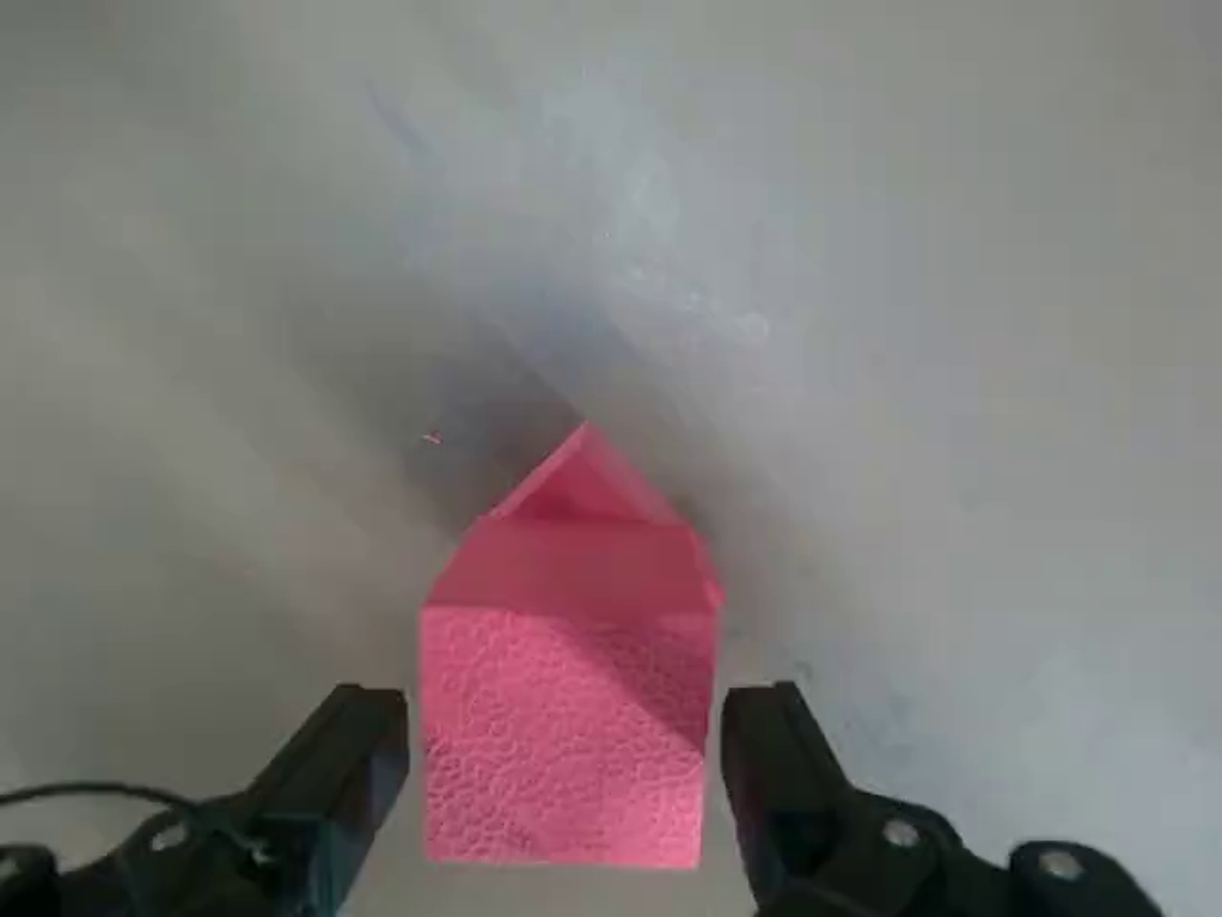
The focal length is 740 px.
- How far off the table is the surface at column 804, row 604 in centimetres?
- 0.0 cm
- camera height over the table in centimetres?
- 25.7 cm
